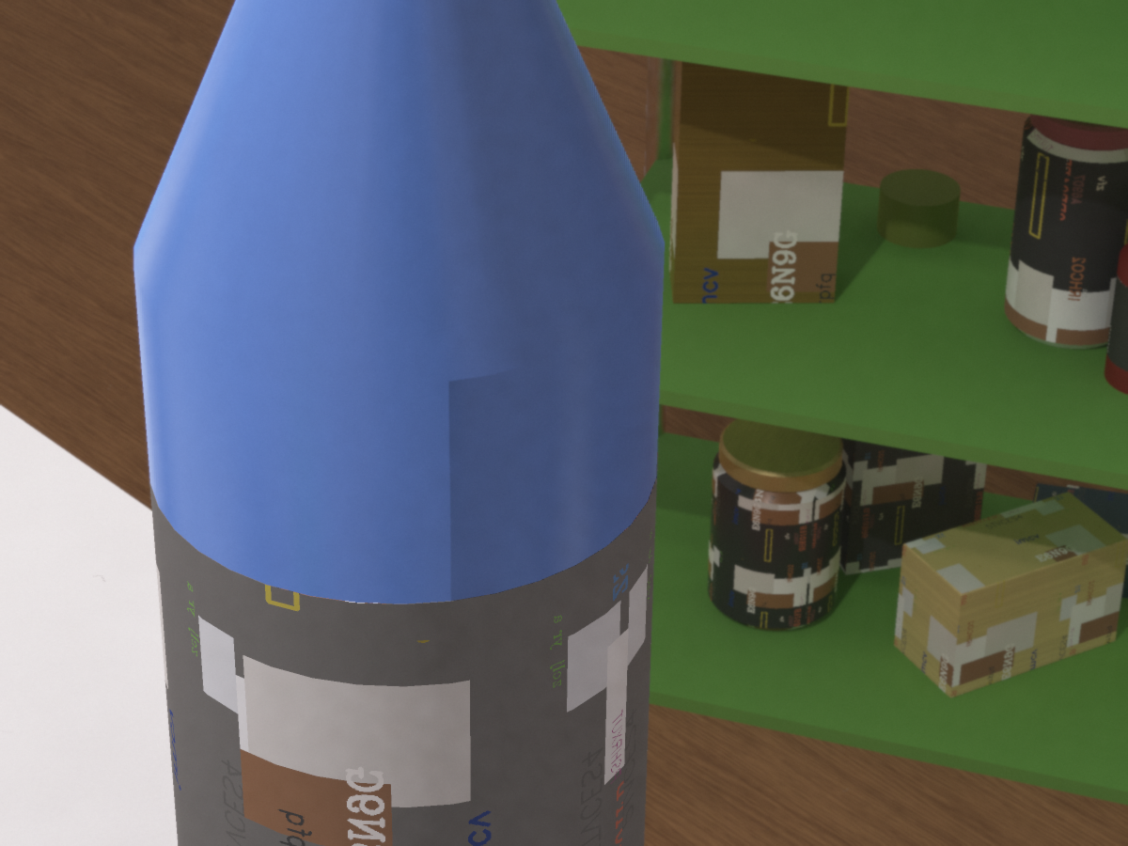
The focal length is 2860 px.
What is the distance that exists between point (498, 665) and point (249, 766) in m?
0.043

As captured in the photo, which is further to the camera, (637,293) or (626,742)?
(626,742)

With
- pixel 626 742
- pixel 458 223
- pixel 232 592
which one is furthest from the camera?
pixel 626 742

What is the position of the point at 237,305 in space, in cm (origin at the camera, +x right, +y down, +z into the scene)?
(-4.4, -1.6, 38.3)

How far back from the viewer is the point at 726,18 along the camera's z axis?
1567 mm

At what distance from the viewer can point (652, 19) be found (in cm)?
156.5

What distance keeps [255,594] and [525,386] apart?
2.04 inches

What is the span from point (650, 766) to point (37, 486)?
1063 mm

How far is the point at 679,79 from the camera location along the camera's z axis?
1678 millimetres

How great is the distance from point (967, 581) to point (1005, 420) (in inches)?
5.70

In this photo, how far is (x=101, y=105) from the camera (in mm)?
2480

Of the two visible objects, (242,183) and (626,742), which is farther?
(626,742)

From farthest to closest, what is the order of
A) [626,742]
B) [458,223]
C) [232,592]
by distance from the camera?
[626,742] → [232,592] → [458,223]

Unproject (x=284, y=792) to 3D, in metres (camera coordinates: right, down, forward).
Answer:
(-0.041, 0.054, 0.421)

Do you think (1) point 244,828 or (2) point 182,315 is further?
(1) point 244,828

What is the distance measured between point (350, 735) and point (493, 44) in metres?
0.103

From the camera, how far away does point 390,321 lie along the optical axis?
37.7 cm

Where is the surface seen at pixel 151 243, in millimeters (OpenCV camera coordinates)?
(-57, -25, 399)

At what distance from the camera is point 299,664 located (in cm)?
40.6

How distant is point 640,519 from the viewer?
1.374 feet

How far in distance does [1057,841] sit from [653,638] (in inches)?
11.58

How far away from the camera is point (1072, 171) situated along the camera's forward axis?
1634mm

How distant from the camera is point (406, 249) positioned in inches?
14.81
